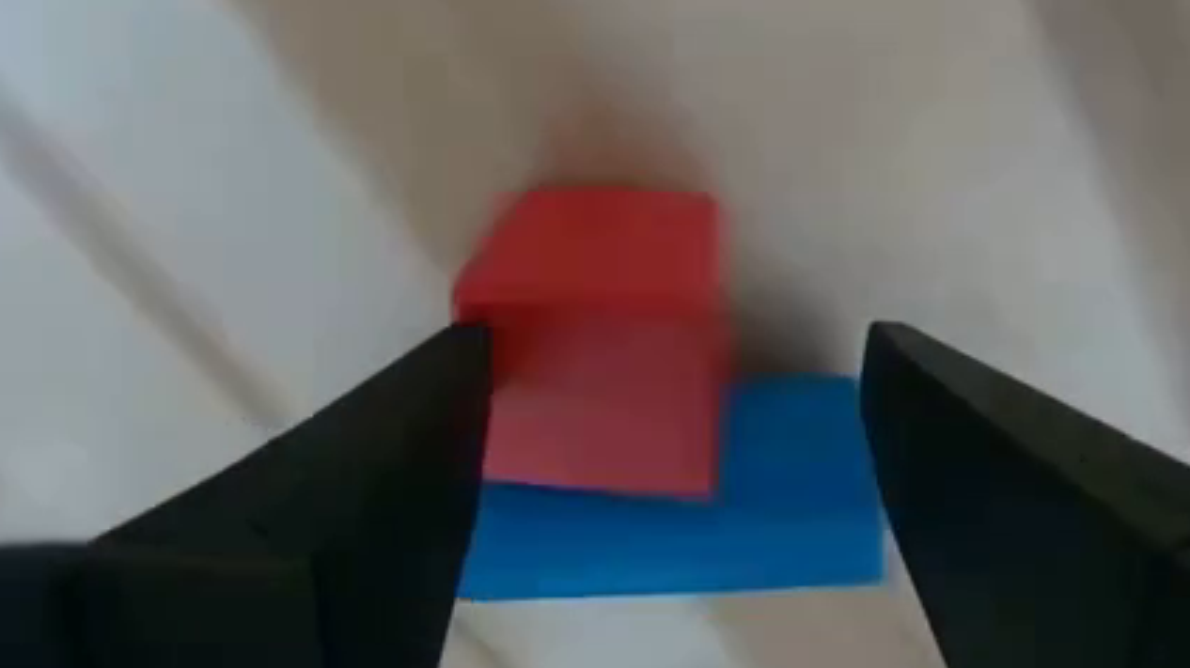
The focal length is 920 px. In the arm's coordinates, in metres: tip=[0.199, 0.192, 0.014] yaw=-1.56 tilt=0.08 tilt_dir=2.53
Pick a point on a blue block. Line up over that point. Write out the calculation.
Blue block: at (768, 500)
Where the gripper would land: (685, 362)
Error right in the picture ≈ 0.011 m
Error up in the picture ≈ -0.019 m
Picture right, in the arm's axes = (cos(yaw), sin(yaw)) = (cos(-1.56), sin(-1.56)) = (0.011, -1.000)
Picture up, in the arm's axes = (-sin(yaw), cos(yaw)) = (1.000, 0.011)
Move = error right × picture right + error up × picture up = 0.011 × (0.011, -1.000) + (-0.019) × (1.000, 0.011) = (-0.019, -0.011) m
Target = tip + move = (0.199, 0.192) + (-0.019, -0.011) = (0.180, 0.181) m
Distance to move = √((-0.019)² + (-0.011)²) = 0.022 m
Lined up to begin with (within 0.02 m)? 0.022 ≥ 0.02, so no
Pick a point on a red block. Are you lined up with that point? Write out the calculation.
Red block: at (590, 331)
Where the gripper would land: (685, 362)
Error right in the picture ≈ -0.011 m
Error up in the picture ≈ 0.007 m
Picture right, in the arm's axes = (cos(yaw), sin(yaw)) = (cos(-1.56), sin(-1.56)) = (0.011, -1.000)
Picture up, in the arm's axes = (-sin(yaw), cos(yaw)) = (1.000, 0.011)
Move = error right × picture right + error up × picture up = -0.011 × (0.011, -1.000) + 0.007 × (1.000, 0.011) = (0.007, 0.011) m
Target = tip + move = (0.199, 0.192) + (0.007, 0.011) = (0.206, 0.203) m
Distance to move = √(0.007² + 0.011²) = 0.013 m
Lined up (within 0.02 m)? 0.013 < 0.02, so yes
